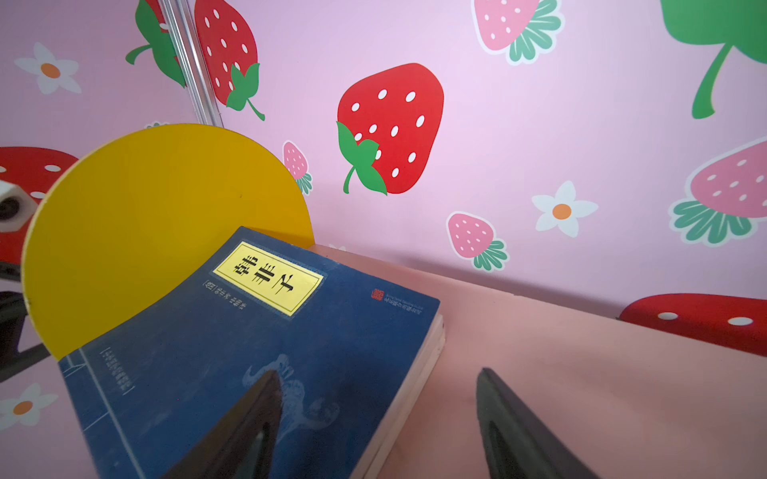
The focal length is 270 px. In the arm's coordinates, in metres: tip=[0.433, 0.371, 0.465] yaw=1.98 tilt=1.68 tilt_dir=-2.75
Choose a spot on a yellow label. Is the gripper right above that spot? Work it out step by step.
Yellow label: at (275, 280)
Where the gripper would land: (382, 437)
Error right in the image ≈ -0.069 m
Error up in the image ≈ 0.092 m
Image right, in the arm's axes = (cos(yaw), sin(yaw)) = (cos(1.98), sin(1.98)) = (-0.398, 0.917)
Image up, in the arm's axes = (-sin(yaw), cos(yaw)) = (-0.917, -0.398)
Move = error right × image right + error up × image up = -0.069 × (-0.398, 0.917) + 0.092 × (-0.917, -0.398) = (-0.057, -0.100) m
New position = tip + move = (0.433, 0.371) + (-0.057, -0.100) = (0.376, 0.271) m
Distance to move = √((-0.057)² + (-0.100)²) = 0.115 m
Lined up (within 0.02 m)? 0.115 ≥ 0.02, so no
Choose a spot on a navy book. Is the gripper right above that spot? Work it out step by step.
Navy book: at (275, 308)
Where the gripper would land: (382, 437)
Error right in the image ≈ -0.063 m
Error up in the image ≈ 0.070 m
Image right, in the arm's axes = (cos(yaw), sin(yaw)) = (cos(1.98), sin(1.98)) = (-0.398, 0.917)
Image up, in the arm's axes = (-sin(yaw), cos(yaw)) = (-0.917, -0.398)
Move = error right × image right + error up × image up = -0.063 × (-0.398, 0.917) + 0.070 × (-0.917, -0.398) = (-0.039, -0.086) m
New position = tip + move = (0.433, 0.371) + (-0.039, -0.086) = (0.394, 0.285) m
Distance to move = √((-0.039)² + (-0.086)²) = 0.094 m
Lined up (within 0.02 m)? 0.094 ≥ 0.02, so no
